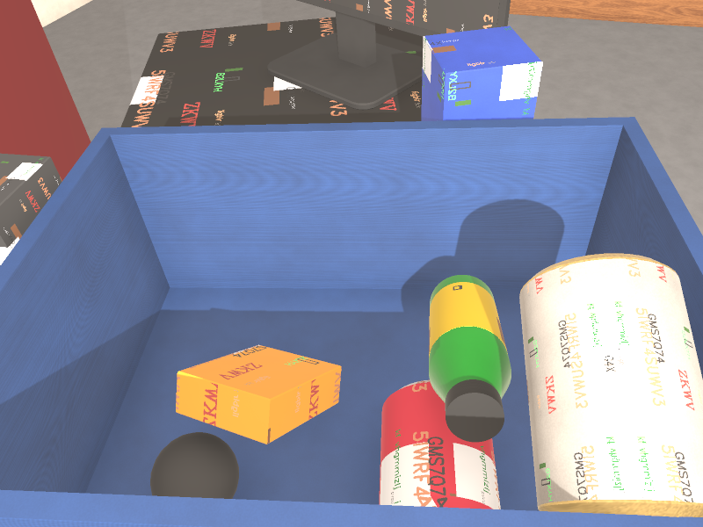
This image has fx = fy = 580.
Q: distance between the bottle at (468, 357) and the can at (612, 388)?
9.8 centimeters
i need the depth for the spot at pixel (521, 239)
48.7 centimeters
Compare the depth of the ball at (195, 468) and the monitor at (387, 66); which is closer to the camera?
The ball
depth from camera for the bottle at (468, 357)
32.2 centimeters
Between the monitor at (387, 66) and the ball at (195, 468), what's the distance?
67.5 centimeters
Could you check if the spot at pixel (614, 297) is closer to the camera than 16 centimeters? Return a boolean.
False
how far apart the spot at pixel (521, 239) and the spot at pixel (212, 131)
26.5 centimeters
